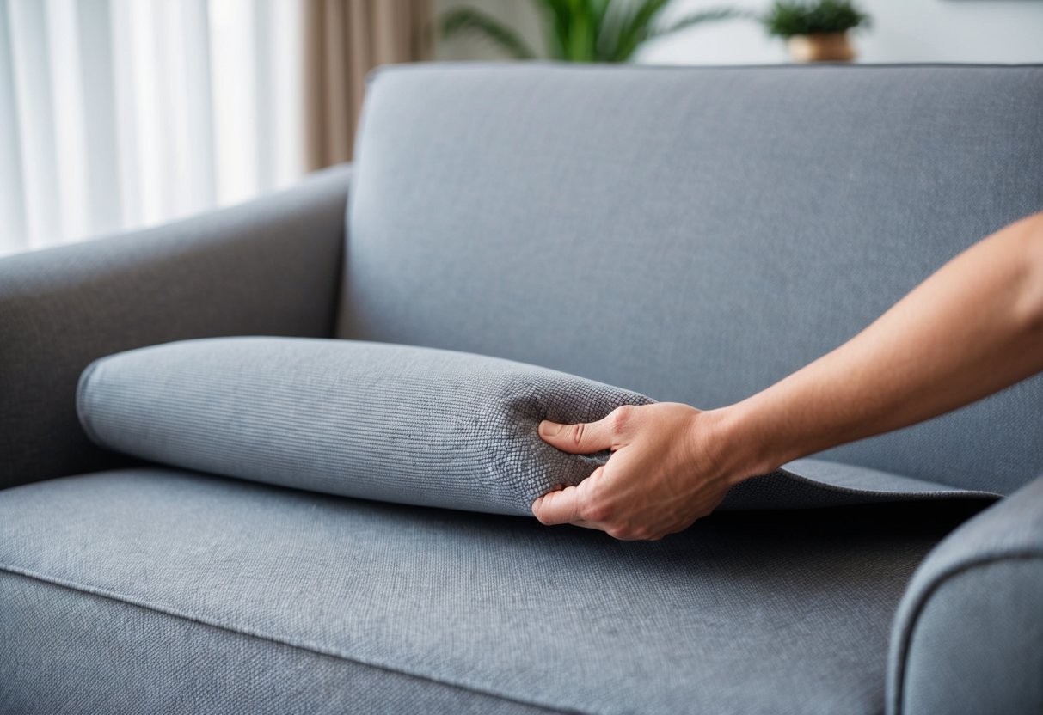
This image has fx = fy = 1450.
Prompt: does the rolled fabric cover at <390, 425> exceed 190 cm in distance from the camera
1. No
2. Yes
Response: 1

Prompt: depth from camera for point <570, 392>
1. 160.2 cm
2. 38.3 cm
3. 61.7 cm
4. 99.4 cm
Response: 4

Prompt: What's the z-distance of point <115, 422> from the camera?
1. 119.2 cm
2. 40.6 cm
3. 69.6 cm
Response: 1

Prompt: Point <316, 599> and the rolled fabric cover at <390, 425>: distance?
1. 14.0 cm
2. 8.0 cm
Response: 1

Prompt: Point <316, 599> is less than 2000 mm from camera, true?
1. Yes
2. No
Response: 1

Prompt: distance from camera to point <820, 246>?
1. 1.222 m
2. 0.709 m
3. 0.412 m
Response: 1

